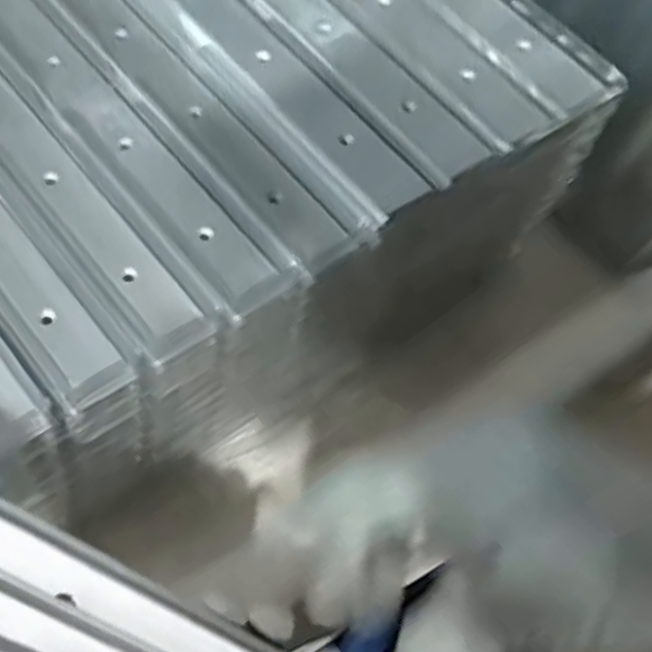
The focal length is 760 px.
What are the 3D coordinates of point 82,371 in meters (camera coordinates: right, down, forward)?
(-0.094, 0.017, 0.282)

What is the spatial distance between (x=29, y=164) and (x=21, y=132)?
0.02m

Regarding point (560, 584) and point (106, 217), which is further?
point (106, 217)

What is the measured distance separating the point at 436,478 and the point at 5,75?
0.27 metres

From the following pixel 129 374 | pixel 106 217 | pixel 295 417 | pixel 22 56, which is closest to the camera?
pixel 129 374

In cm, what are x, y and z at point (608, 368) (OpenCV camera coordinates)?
(15.6, 2.9, 46.9)

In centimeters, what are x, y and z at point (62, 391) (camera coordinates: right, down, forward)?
(-10.0, 2.5, 27.5)

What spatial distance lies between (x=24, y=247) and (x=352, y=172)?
0.475 feet

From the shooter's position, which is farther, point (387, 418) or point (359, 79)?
point (387, 418)

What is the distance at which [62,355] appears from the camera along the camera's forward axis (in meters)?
0.28

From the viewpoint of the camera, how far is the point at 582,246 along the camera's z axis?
1.730 feet

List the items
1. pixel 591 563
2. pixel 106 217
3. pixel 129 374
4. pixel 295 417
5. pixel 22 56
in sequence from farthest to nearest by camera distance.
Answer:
pixel 295 417 > pixel 22 56 > pixel 106 217 > pixel 129 374 > pixel 591 563

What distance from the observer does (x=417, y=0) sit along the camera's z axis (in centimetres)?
42.4

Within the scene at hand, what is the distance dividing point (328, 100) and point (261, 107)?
0.101 ft

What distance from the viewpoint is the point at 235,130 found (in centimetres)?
36.2

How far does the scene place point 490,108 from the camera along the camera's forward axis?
39.8 cm

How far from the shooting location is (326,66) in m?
0.39

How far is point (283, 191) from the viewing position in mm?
355

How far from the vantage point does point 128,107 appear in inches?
14.10

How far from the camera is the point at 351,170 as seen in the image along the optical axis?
0.35m

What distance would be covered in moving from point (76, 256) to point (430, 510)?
0.17 meters

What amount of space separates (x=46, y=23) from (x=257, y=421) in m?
0.22

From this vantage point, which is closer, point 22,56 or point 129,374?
point 129,374
